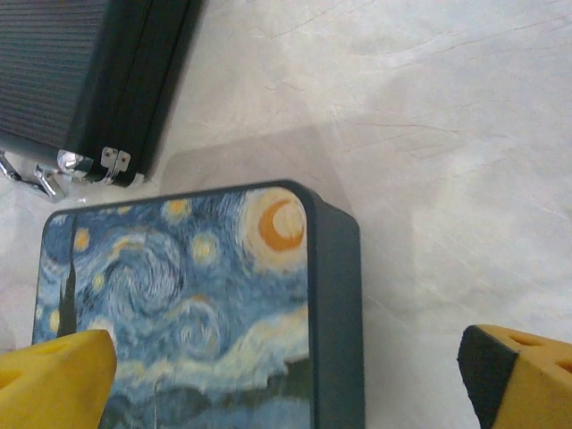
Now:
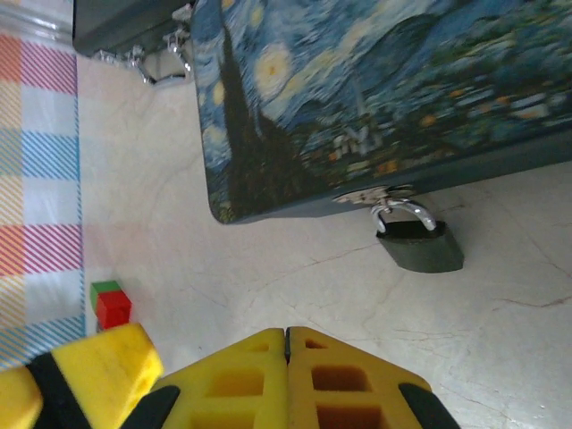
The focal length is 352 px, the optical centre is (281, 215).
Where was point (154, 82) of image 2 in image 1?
[17, 179]
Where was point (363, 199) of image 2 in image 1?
out of view
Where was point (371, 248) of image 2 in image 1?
out of view
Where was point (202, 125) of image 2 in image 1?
[34, 338]
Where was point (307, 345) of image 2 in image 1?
on the gripper
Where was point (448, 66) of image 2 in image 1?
out of view
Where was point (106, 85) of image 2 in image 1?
out of view
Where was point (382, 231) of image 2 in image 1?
out of view
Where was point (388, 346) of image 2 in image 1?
out of view
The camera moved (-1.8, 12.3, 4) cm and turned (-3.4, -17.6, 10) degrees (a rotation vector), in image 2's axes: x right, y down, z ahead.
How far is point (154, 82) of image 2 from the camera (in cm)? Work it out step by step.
Same point in image 1: (17, 179)
Lens distortion: small
Corrected for the turn = (17, 179) rotated by (3.4, 17.6, -10) degrees = (154, 196)
Parallax in y = 196 - 82 = 114 px
Pixels from centre = 196 - 215 = -19 px
Depth = (focal length * move down - pixels from centre * move ahead) / parallax = (352 * 12.3 - (-19) * 4) / 114 = (4329.6 - (-76)) / 114 = 4405.6 / 114 = 38.6 cm
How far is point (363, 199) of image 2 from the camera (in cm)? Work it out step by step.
Same point in image 1: out of view, so can't triangulate
Depth by eye ~ 13.9 cm
